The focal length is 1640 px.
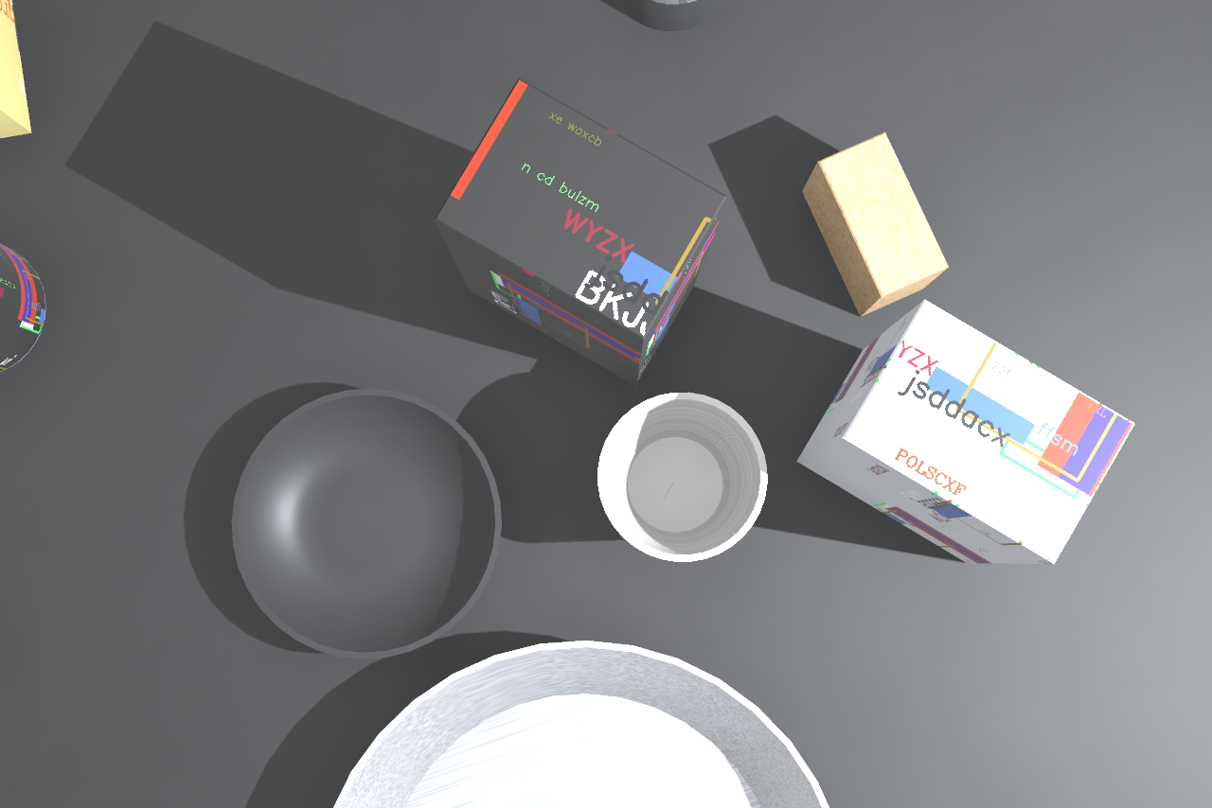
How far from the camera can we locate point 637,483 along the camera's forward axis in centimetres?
78.5

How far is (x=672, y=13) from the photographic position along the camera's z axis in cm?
78.3

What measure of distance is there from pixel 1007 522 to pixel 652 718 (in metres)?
0.220

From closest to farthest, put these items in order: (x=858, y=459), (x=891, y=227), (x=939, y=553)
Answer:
(x=858, y=459) < (x=891, y=227) < (x=939, y=553)

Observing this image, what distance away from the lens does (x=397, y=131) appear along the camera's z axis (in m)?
0.805

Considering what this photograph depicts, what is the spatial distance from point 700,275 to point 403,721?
10.00 inches

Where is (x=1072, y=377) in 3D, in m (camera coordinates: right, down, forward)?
(0.226, -0.013, 0.793)

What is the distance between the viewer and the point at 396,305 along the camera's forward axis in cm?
79.7

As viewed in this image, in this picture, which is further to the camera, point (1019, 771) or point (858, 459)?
point (1019, 771)

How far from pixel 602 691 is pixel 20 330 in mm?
321

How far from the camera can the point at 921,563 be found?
785 mm

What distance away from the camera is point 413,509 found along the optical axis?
783 millimetres

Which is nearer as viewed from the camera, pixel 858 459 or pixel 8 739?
pixel 858 459

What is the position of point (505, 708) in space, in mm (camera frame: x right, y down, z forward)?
(-47, 143, 772)

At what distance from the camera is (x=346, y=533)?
782mm

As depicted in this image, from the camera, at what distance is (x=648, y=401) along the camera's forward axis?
0.713 m

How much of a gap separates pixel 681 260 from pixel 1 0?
387mm

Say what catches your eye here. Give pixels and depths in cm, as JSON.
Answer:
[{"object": "box", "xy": [966, 441], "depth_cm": 63.5}]
